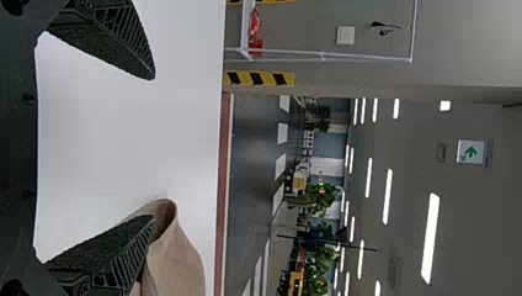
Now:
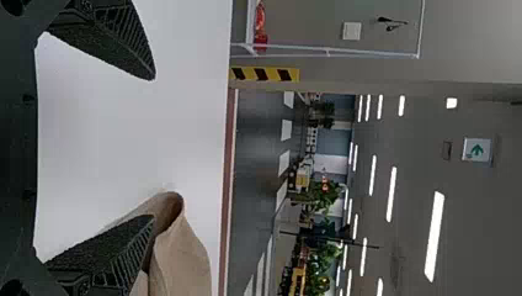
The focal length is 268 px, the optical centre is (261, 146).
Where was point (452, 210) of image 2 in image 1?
[448, 212]
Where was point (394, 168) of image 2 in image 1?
[390, 170]
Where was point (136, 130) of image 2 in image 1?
[128, 138]
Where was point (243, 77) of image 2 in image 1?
[238, 81]
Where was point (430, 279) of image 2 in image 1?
[427, 281]
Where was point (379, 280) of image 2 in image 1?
[377, 283]
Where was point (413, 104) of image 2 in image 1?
[407, 107]
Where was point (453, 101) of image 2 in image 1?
[447, 104]
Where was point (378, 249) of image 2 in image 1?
[376, 252]
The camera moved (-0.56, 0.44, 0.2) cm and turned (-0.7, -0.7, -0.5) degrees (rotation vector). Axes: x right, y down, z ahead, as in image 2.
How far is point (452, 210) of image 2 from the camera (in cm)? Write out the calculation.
Same point in image 1: (448, 212)
Lens distortion: small
Corrected for the turn = (448, 212) rotated by (0.7, 0.7, 0.5) degrees = (452, 211)
Disparity in y = 211 − 210 = 1 px, too small to triangulate
Estimated depth ≈ 331.8 cm
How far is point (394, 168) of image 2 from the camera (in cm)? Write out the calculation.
Same point in image 1: (390, 170)
Lens distortion: small
Corrected for the turn = (390, 170) rotated by (0.7, 0.7, 0.5) degrees = (394, 168)
Disparity in x = 394 − 394 = 0 px, too small to triangulate
Estimated depth ≈ 593.9 cm
